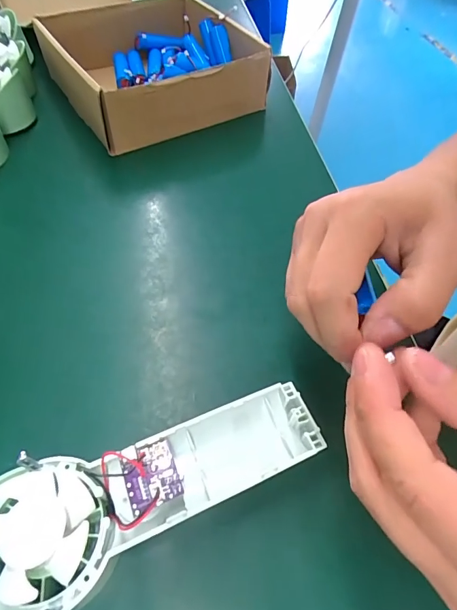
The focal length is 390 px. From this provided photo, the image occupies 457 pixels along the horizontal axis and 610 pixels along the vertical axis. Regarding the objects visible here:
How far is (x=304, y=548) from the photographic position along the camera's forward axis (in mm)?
216

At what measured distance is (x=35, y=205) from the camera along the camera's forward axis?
1.170 feet

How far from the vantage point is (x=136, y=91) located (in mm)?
343

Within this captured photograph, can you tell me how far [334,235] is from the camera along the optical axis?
0.560 feet

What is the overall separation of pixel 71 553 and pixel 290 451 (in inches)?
4.45

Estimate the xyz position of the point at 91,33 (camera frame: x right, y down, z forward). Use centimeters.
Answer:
(-16.9, -33.6, 44.6)

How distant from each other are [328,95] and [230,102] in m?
1.08

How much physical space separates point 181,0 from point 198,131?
21.6 centimetres

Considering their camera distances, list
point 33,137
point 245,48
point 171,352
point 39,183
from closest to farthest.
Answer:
point 171,352, point 39,183, point 33,137, point 245,48

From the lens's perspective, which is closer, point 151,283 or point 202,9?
point 151,283

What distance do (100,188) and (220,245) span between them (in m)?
0.14

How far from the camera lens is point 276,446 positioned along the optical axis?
0.22 meters

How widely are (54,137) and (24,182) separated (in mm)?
79

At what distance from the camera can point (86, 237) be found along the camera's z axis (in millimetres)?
332

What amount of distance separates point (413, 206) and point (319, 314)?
69mm

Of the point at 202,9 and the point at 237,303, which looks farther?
the point at 202,9

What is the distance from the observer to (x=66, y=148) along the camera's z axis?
0.40 m

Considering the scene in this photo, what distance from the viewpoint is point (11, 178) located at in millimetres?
372

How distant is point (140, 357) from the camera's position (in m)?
0.27

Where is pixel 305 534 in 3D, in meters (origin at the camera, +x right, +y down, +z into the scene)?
(0.041, 0.120, 0.219)

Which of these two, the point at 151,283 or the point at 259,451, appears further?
the point at 151,283

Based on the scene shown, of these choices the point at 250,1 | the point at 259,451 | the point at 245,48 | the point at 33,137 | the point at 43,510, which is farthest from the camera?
the point at 250,1

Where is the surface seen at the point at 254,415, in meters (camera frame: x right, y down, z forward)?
(0.015, 0.063, 0.231)
